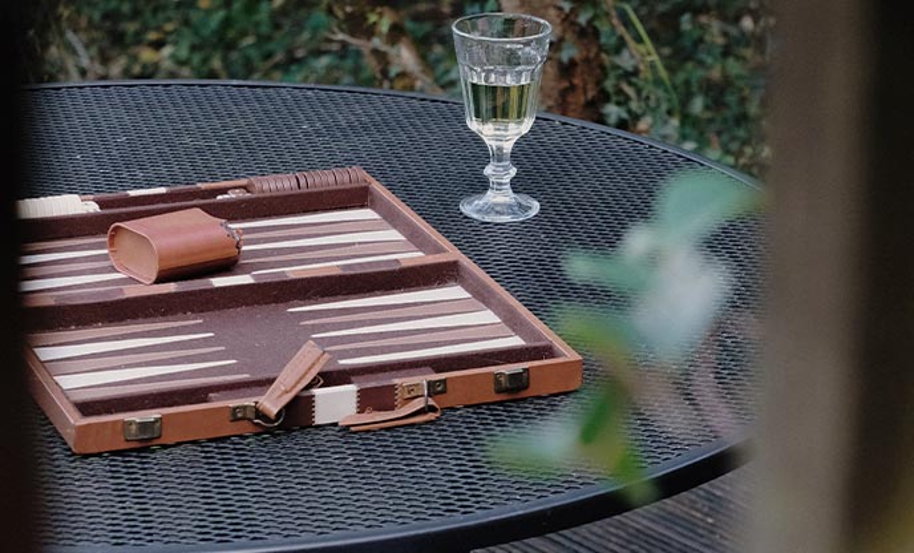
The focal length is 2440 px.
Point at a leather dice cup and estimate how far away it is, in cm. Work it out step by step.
Position in the image: (173, 245)
Endpoints: (108, 250), (241, 241)
Size in pixels = sqrt((241 - 108)^2 + (250 - 241)^2) = 133 px
Actual size: about 9.6 cm
Depth = focal length * actual size / size in pixels = 2440 * 9.6 / 133 = 176.1 cm
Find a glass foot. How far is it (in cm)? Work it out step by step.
Position in the image: (500, 208)
Endpoints: (460, 206), (538, 208)
Size in pixels = sqrt((538 - 460)^2 + (208 - 206)^2) = 78 px
Actual size: about 6.2 cm
Depth = focal length * actual size / size in pixels = 2440 * 6.2 / 78 = 193.9 cm
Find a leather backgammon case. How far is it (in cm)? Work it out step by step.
Position in the image: (266, 315)
Endpoints: (23, 303), (577, 355)
Size in pixels = sqrt((577 - 23)^2 + (355 - 303)^2) = 556 px
Actual size: about 38.6 cm
Depth = focal length * actual size / size in pixels = 2440 * 38.6 / 556 = 169.4 cm
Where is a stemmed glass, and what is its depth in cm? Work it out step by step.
Position in the image: (500, 101)
Endpoints: (500, 13), (500, 221)
Size in pixels = 221 - 13 = 208 px
Actual size: about 16.0 cm
Depth = focal length * actual size / size in pixels = 2440 * 16.0 / 208 = 187.7 cm
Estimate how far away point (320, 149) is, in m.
2.092
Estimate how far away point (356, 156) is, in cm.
207.7
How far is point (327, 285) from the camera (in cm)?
174.3
